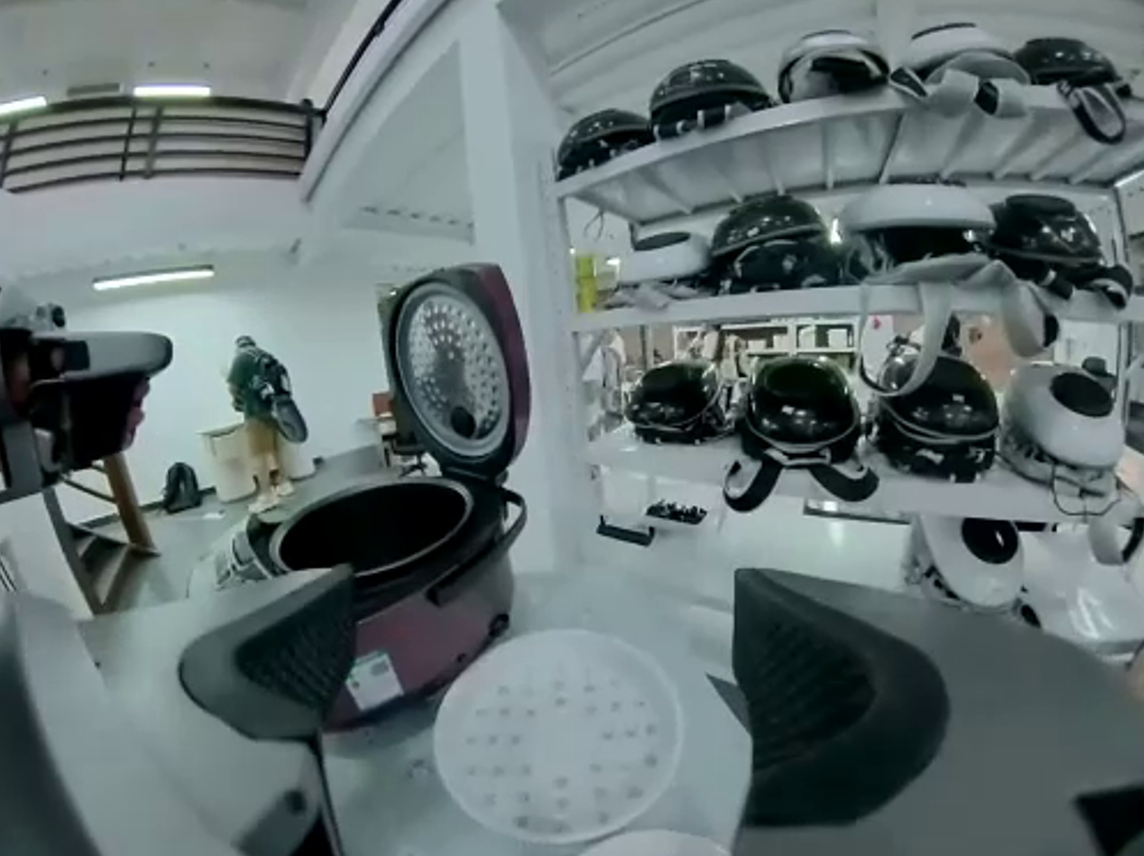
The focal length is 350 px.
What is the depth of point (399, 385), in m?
0.531
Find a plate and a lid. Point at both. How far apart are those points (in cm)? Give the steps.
Plate: at (567, 705), depth ≈ 30.1 cm
Lid: at (456, 344), depth ≈ 43.0 cm
Difference in the image plane ≈ 41.6 cm
Depth difference = 43.0 − 30.1 = 12.9 cm
Total distance = √(difference in the image plane² + depth difference²) = √(41.6² + 12.9²) = 43.6 cm
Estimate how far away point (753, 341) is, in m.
5.108
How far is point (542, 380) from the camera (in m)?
1.078
